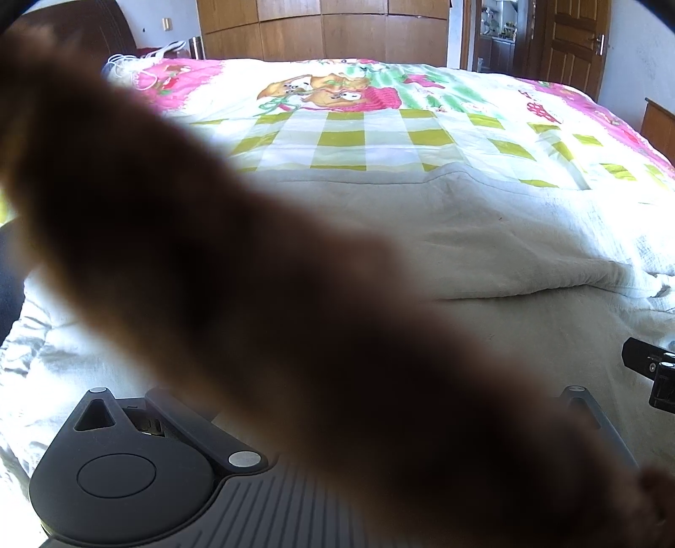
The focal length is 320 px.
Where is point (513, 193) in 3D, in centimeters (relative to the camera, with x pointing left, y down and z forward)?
(-17.1, -9.4, 26.0)

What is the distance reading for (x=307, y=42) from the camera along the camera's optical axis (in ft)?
5.254

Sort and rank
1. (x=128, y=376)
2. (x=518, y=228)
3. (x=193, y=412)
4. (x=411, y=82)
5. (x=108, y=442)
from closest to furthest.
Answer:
(x=108, y=442) < (x=193, y=412) < (x=128, y=376) < (x=518, y=228) < (x=411, y=82)

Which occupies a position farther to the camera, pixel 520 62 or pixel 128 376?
pixel 520 62

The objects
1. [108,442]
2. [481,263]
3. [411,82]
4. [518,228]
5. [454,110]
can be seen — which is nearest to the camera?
[108,442]

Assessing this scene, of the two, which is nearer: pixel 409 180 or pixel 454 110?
pixel 409 180

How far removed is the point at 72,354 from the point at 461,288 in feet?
0.897

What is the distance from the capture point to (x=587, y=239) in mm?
219

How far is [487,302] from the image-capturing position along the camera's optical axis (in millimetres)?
178

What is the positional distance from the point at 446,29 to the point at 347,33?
0.667 m

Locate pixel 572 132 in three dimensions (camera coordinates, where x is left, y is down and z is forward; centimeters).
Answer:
(-43.5, -29.2, 40.6)

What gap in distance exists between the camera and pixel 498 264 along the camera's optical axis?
18.9 cm

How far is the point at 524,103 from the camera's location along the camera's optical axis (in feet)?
1.681

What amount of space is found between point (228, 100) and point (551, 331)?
72.8 centimetres

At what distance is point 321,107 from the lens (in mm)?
474

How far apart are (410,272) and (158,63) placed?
1241mm

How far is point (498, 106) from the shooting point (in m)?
0.480

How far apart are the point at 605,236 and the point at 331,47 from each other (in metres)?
2.116

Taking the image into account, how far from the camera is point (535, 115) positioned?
1.526 feet

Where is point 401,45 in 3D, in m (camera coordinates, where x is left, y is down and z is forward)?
(-0.427, -1.624, 1.593)

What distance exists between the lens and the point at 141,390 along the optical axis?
139 mm

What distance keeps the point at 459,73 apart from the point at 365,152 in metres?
0.725

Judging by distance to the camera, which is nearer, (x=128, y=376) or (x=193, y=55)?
(x=128, y=376)
